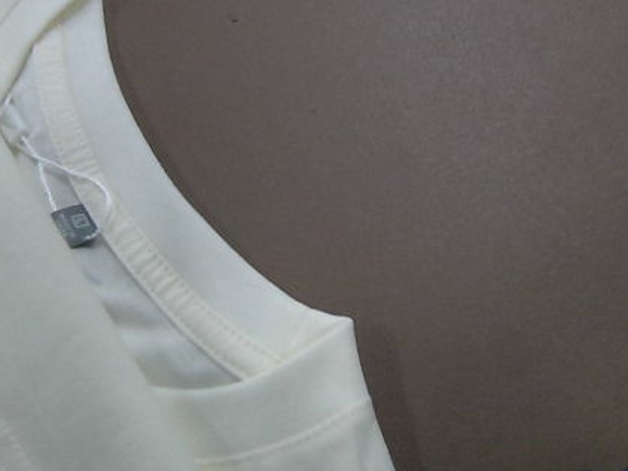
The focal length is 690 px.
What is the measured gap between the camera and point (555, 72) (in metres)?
0.228

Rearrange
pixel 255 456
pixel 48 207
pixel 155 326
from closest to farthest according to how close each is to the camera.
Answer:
pixel 255 456
pixel 155 326
pixel 48 207

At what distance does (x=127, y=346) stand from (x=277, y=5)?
13.4 cm

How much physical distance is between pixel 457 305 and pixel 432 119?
0.211 feet

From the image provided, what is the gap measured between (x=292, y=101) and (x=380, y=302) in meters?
0.078

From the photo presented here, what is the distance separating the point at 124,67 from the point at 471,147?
0.429 ft

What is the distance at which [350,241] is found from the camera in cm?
21.9

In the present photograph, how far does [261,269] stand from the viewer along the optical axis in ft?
0.726

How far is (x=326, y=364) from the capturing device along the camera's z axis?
0.200 m

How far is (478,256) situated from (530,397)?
44mm

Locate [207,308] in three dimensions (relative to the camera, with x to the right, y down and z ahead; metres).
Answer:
(-0.033, 0.022, 0.215)

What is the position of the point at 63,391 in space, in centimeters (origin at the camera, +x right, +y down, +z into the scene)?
(-7.5, 4.7, 21.1)

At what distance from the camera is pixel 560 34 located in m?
0.232

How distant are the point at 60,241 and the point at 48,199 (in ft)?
0.060

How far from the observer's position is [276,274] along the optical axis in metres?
0.220

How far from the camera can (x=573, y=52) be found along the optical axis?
229 mm

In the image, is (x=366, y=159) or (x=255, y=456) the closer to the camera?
(x=255, y=456)

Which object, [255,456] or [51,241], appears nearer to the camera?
[255,456]

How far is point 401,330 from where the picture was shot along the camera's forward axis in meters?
0.207

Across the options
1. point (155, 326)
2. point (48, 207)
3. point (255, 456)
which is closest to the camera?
point (255, 456)

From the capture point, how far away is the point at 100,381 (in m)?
0.210

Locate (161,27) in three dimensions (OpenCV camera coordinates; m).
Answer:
(-0.058, -0.079, 0.259)

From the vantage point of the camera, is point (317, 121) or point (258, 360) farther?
point (317, 121)
